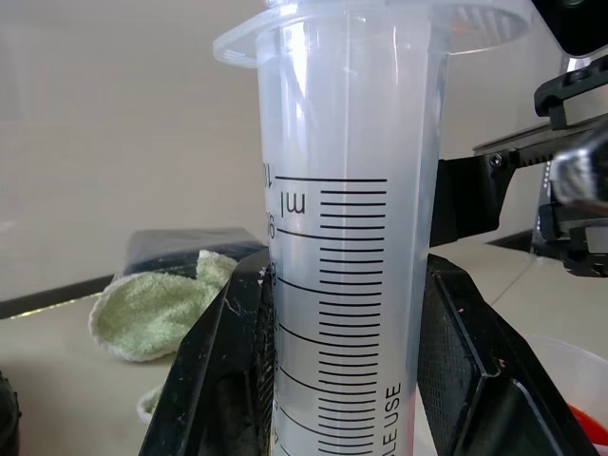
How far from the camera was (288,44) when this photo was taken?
0.069 metres

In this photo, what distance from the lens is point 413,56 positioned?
0.214 ft

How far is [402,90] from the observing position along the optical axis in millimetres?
66

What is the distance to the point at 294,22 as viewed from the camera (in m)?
0.067

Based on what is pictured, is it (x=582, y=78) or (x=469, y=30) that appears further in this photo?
(x=582, y=78)

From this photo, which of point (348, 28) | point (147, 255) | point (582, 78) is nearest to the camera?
point (348, 28)

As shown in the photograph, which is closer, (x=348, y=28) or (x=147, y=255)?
(x=348, y=28)

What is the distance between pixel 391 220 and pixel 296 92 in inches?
1.16

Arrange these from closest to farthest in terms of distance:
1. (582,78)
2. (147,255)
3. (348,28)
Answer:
1. (348,28)
2. (582,78)
3. (147,255)

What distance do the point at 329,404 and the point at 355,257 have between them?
34mm

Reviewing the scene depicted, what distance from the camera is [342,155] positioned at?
0.067m

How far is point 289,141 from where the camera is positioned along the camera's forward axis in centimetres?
7.1

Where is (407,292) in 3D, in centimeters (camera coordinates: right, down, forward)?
(2.1, 1.3, 7.6)

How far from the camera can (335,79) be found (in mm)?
65

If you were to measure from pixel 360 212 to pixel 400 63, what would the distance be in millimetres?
27

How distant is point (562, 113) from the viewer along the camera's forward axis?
0.101 m

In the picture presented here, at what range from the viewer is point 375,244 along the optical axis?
0.070 meters

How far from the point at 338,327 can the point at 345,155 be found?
0.034 meters

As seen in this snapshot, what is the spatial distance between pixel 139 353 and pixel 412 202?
356mm

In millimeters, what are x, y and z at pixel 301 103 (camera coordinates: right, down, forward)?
(0, -23, 69)

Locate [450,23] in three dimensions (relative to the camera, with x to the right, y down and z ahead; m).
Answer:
(0.026, -0.037, 0.066)

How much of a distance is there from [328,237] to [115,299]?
0.377 metres

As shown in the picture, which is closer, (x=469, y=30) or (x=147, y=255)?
(x=469, y=30)
